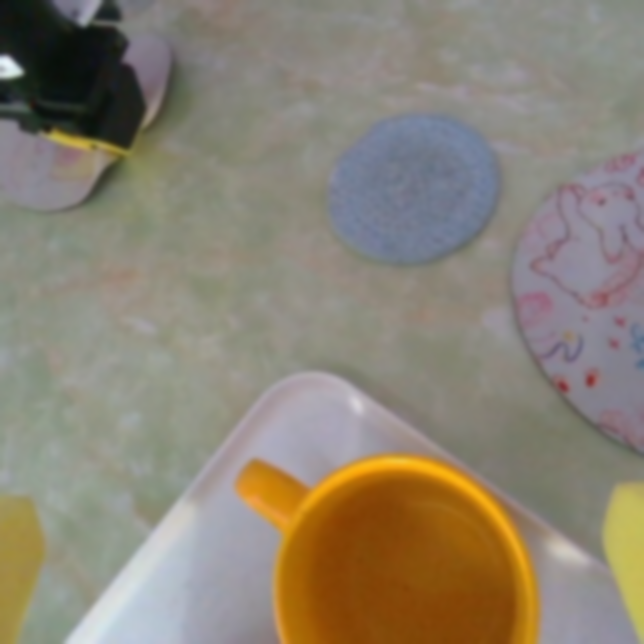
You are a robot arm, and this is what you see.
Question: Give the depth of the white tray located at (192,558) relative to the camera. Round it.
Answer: ~29 centimeters

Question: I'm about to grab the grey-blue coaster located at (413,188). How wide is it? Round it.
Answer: ~10 centimeters

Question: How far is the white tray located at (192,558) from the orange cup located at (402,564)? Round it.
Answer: ~11 centimeters

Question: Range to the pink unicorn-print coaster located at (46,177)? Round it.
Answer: ~45 centimeters

